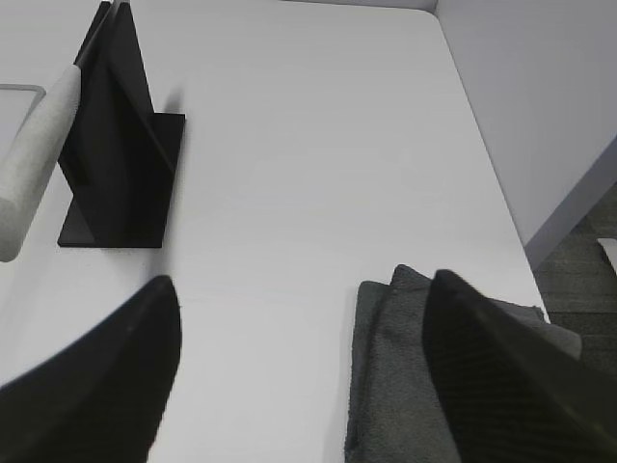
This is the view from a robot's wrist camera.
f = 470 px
Operator: When you look at this photo, can you tell me which of the two, the folded grey cloth seen at column 395, row 387 or the spot at pixel column 528, row 190, is positioned farther away from the camera that took it?
A. the folded grey cloth seen at column 395, row 387
B. the spot at pixel column 528, row 190
Robot: B
Operator: What is the range offset of the spot at pixel column 574, row 40 behind the spot at pixel column 500, row 358?
A. 9.5 cm
B. 13.7 cm
C. 19.7 cm
D. 28.4 cm
Robot: D
Operator: What distance separates the folded grey cloth seen at column 395, row 387 from the spot at pixel column 546, row 51?
A. 19.3 cm
B. 30.2 cm
C. 7.9 cm
D. 12.3 cm
Robot: B
Operator: Can you tell how far the spot at pixel column 546, row 51 is from the camera?
A. 74.7 cm
B. 40.2 cm
Robot: B
Operator: What is the true 3D distance from the spot at pixel column 528, row 190 to the spot at pixel column 500, row 358?
A. 23.0 cm
B. 37.5 cm
Robot: B
Operator: The spot at pixel column 104, row 27 closer than 70 cm to the lens?
A. No
B. Yes
Robot: B
Operator: Which of the spot at pixel column 249, row 39 or the spot at pixel column 355, row 268 is the shorter distance from the camera?
A. the spot at pixel column 249, row 39
B. the spot at pixel column 355, row 268
Robot: B
